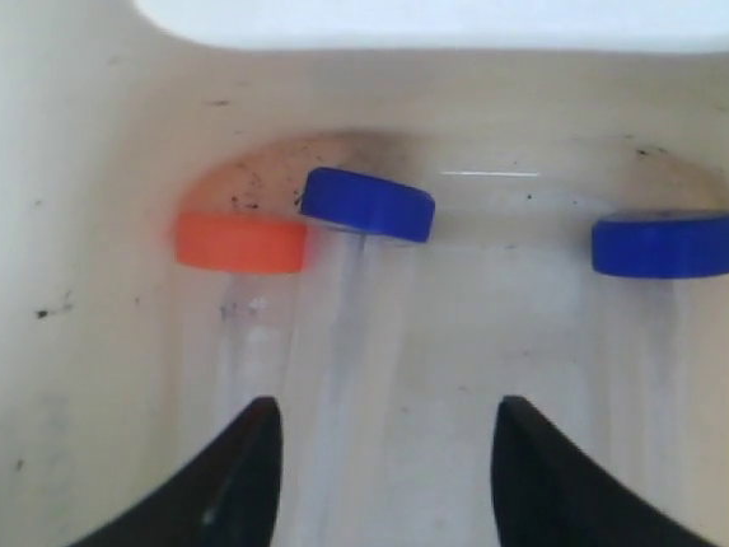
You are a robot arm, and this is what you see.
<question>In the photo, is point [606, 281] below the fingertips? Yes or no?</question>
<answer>No.</answer>
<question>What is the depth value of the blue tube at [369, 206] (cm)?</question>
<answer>15.4</answer>
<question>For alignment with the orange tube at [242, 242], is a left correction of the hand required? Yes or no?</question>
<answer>Yes.</answer>
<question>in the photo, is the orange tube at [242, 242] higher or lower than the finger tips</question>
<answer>Higher.</answer>
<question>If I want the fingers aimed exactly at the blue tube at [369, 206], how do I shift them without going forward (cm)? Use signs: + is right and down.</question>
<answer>-0.5, -3.4</answer>
